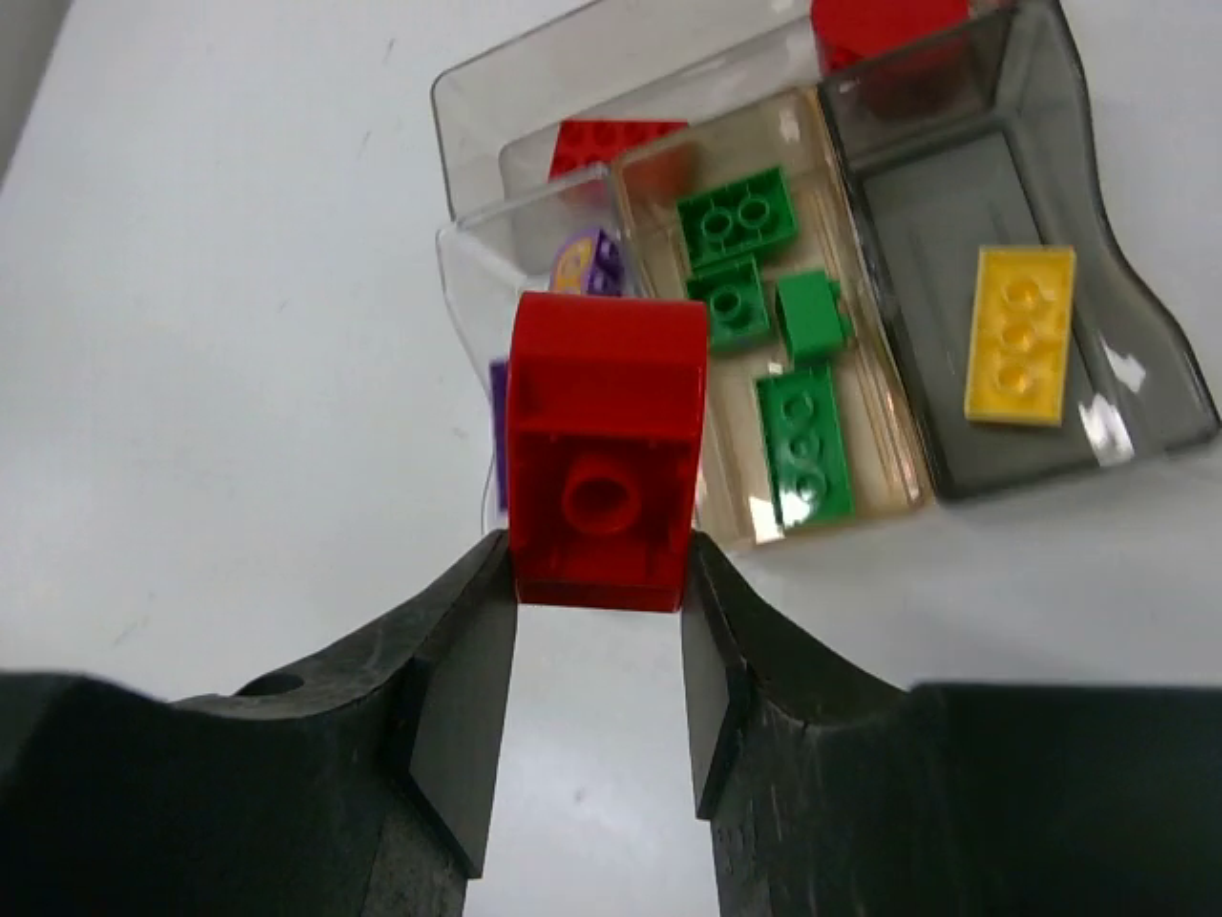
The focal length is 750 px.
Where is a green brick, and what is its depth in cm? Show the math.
Location: (804, 440)
Edge pixels: (792, 372), (816, 521)
Apparent span = √((816 - 792)² + (521 - 372)²) = 151 px
True span ≈ 6.2 cm
Depth = focal length × true span / apparent span = 750 × 6.2 / 151 = 30.8 cm
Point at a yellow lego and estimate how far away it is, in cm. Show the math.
Location: (1024, 285)
Edge pixels: (1011, 423), (1030, 248)
Apparent span = √((1030 - 1011)² + (423 - 248)²) = 176 px
True span ≈ 6.6 cm
Depth = focal length × true span / apparent span = 750 × 6.6 / 176 = 28.1 cm
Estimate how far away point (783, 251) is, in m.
0.316
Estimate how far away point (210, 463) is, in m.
0.426
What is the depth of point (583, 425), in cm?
11.8
